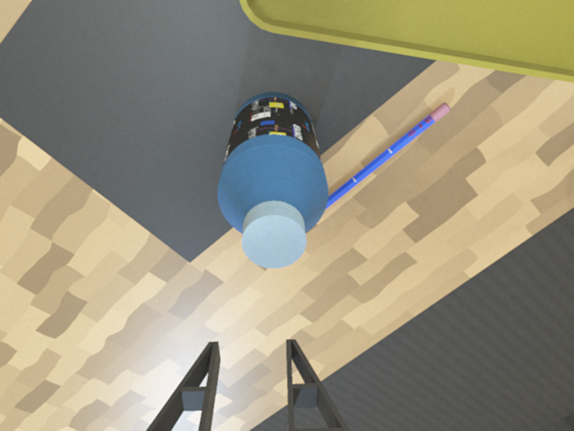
Prompt: Estimate the distance from the camera to the pencil at [390, 152].
Response: About 325 mm.

Prompt: Which is nearer to us in this shot, the bottle at [273, 179] or the spot at pixel [97, 150]?
Response: The bottle at [273, 179].

Prompt: Find the distance between the bottle at [273, 179] and the pencil at [390, 152].
Response: About 150 mm.

